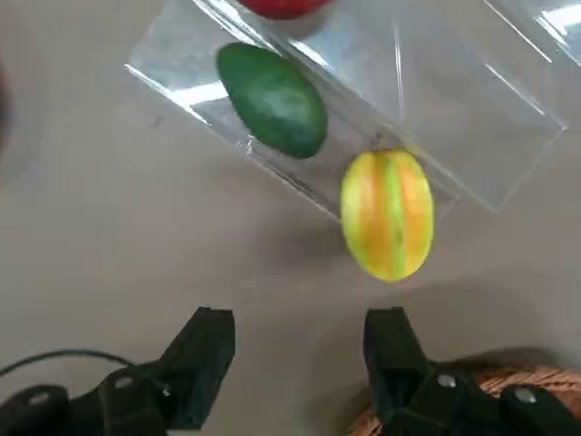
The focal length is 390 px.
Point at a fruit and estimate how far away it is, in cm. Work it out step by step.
Pixel: (387, 198)
Edges: (382, 150), (393, 281)
Apparent span = √((393 − 382)² + (281 − 150)²) = 131 px
Physical span ≈ 10.3 cm
Depth = focal length × physical span / apparent span = 390 × 10.3 / 131 = 30.7 cm
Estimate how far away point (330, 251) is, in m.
0.378
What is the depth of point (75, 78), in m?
0.324
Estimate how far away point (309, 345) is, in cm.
39.7
